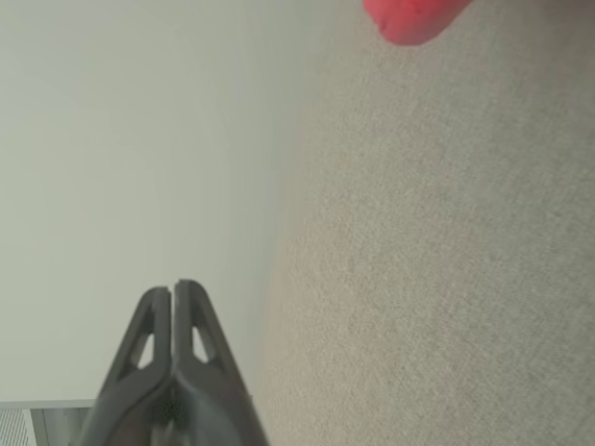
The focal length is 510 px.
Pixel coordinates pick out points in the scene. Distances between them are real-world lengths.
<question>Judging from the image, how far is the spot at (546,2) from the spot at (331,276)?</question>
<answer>approximately 19.6 cm</answer>
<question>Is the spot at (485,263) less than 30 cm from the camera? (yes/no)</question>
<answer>yes</answer>
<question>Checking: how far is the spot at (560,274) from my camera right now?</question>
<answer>approximately 18.4 cm</answer>
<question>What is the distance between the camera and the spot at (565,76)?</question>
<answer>approximately 18.4 cm</answer>
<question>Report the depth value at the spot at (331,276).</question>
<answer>approximately 34.7 cm</answer>
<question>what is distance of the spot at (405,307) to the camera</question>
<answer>approximately 26.1 cm</answer>
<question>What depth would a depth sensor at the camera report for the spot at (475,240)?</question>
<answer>approximately 21.9 cm</answer>
